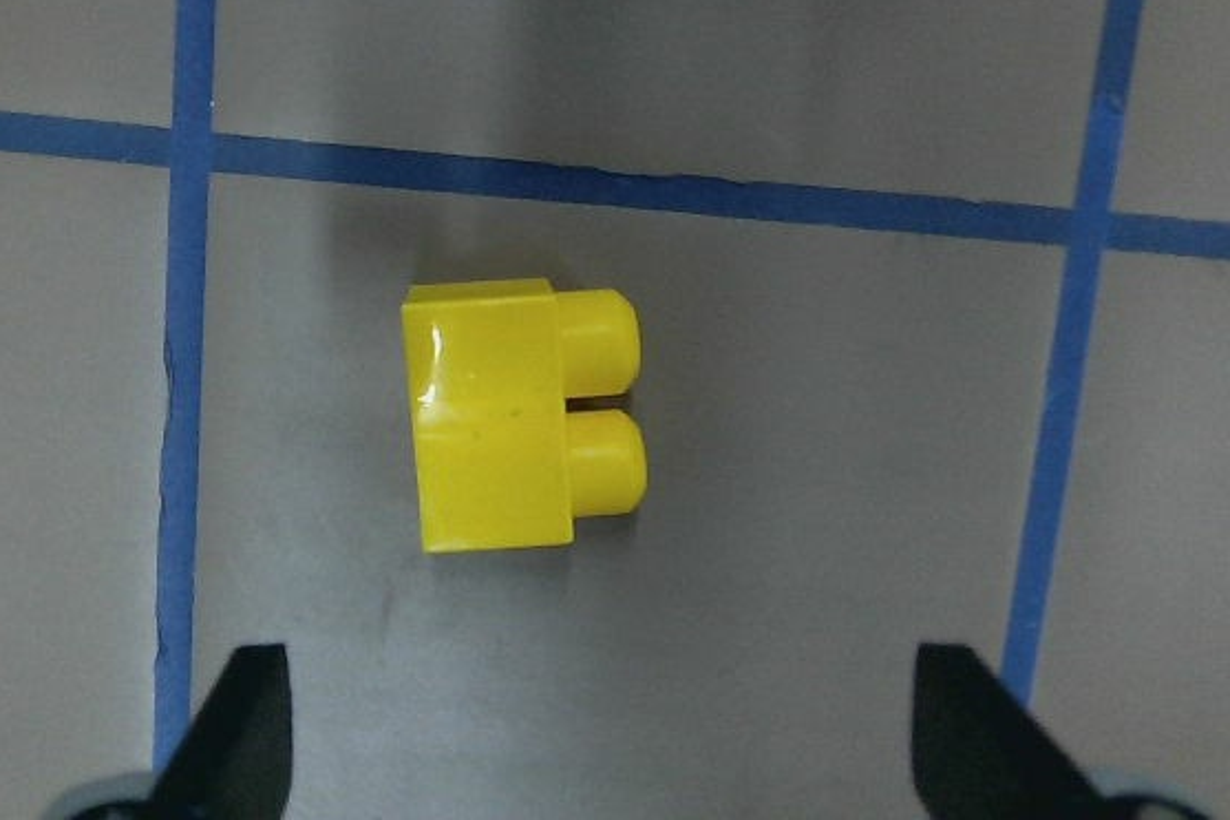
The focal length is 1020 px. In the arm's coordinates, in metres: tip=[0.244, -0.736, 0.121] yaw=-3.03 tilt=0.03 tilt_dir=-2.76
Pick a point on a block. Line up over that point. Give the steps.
Block: at (513, 447)
Spot straight below the gripper: (571, 493)
Offset right in the picture ≈ -0.014 m
Offset up in the picture ≈ 0.013 m
Picture right, in the arm's axes = (cos(yaw), sin(yaw)) = (cos(-3.03), sin(-3.03)) = (-0.994, -0.111)
Picture up, in the arm's axes = (-sin(yaw), cos(yaw)) = (0.111, -0.994)
Move = offset right · picture right + offset up · picture up = -0.014 · (-0.994, -0.111) + 0.013 · (0.111, -0.994) = (0.015, -0.011) m
New position = tip + move = (0.244, -0.736) + (0.015, -0.011) = (0.259, -0.747) m
Length of the move = √(0.015² + (-0.011)²) = 0.019 m
Lined up before the move (within 0.02 m)? 0.019 < 0.02, so yes
